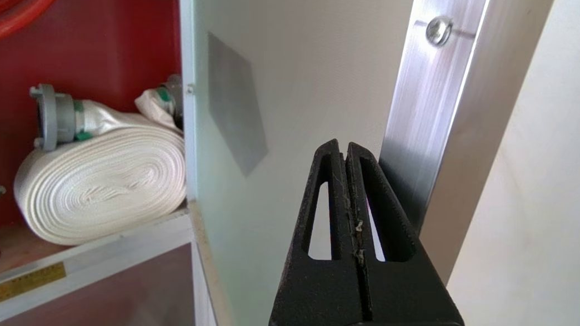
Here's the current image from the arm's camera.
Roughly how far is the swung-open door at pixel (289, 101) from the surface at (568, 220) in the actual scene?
approximately 29.0 cm

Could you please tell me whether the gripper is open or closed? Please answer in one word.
Closed

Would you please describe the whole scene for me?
On the left is a red cabinet holding a rolled-up white hose with a grey coupling. A pale door panel stands open beside it, and a metal strip with a round fitting runs along the panel's right side. A black gripper reaches up from the bottom of the view.

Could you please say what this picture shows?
A black gripper is in front of an open cabinet door, with a rolled white hose inside a red cabinet on the left.

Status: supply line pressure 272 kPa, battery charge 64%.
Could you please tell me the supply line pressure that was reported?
272 kPa

